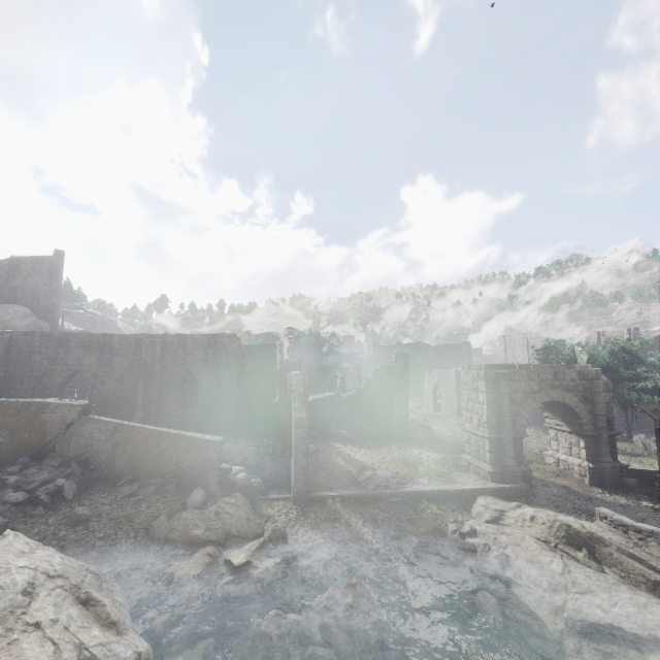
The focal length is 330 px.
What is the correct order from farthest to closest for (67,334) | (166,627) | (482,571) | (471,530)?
1. (67,334)
2. (471,530)
3. (482,571)
4. (166,627)

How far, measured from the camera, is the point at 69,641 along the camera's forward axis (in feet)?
19.8

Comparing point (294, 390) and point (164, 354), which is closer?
point (294, 390)

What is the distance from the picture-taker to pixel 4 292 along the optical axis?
1837 inches

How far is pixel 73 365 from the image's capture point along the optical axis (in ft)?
76.4

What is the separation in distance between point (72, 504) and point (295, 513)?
8.73m

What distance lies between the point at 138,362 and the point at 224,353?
224 inches

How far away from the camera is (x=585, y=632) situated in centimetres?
961

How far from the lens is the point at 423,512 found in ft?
48.4

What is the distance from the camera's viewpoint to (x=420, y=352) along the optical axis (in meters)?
69.8

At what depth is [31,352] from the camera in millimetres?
22906

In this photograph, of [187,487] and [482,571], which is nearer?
[482,571]

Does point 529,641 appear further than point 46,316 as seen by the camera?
No

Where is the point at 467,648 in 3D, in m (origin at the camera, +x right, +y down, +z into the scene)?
(3.93, 9.08, 9.41)

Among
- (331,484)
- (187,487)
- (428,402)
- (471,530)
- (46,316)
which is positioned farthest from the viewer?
(46,316)

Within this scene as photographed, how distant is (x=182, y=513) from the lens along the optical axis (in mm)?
12336

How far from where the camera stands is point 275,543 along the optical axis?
12.1 meters

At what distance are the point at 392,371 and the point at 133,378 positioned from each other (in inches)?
791

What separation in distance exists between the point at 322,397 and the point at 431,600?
16.8 metres

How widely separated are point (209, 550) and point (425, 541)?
7.95 metres

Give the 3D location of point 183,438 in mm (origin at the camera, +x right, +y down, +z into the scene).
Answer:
(-6788, 5025, 15242)

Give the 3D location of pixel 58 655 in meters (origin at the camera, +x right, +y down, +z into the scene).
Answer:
(-4.70, 5.62, 5.70)

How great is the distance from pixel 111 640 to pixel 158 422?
1923 centimetres
